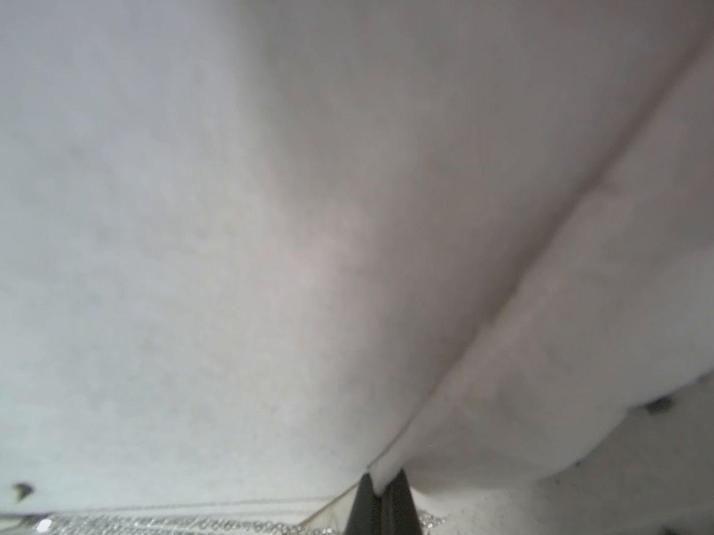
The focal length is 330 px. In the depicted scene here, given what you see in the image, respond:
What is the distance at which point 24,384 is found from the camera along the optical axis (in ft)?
0.204

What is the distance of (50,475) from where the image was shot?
88mm

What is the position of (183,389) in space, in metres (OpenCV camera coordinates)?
(-0.034, 0.023, 0.066)

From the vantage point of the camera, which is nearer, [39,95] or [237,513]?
[39,95]

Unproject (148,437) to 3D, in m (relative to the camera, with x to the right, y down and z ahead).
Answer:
(-0.048, 0.037, 0.077)

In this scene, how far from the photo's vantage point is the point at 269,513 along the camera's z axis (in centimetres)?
12.6

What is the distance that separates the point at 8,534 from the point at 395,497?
0.514ft

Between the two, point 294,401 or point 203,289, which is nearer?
point 203,289

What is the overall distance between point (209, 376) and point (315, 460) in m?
0.049

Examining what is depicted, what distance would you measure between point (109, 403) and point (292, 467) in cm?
5.2

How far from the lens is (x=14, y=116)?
39mm

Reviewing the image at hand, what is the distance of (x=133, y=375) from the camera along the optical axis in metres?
0.062

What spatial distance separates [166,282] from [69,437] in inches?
2.16

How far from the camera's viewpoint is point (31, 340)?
0.182ft

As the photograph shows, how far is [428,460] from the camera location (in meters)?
0.089

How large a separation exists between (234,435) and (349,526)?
0.112 ft

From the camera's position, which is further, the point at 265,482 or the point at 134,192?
the point at 265,482

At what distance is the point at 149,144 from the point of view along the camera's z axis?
4.0cm

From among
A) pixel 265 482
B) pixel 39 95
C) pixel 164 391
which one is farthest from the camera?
pixel 265 482

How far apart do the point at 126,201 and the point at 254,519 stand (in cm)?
13.7

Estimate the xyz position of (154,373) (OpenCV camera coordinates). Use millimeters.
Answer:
(-37, 18, 62)

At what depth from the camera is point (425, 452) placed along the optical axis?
0.284 feet

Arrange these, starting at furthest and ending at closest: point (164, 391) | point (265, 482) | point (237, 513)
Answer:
point (237, 513) → point (265, 482) → point (164, 391)
